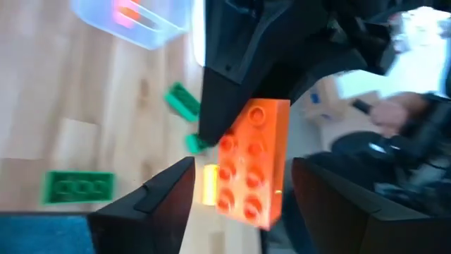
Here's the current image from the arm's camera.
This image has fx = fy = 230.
Q: Tell me the gap between the fingertips and the block at column 72, row 186. Report lengths in cm.
A: approximately 21.4 centimetres
